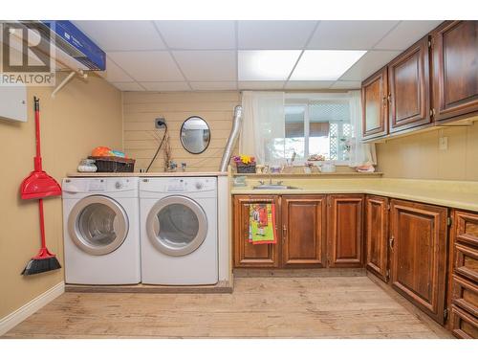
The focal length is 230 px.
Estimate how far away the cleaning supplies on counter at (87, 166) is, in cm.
217.6
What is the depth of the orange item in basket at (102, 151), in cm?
233.8
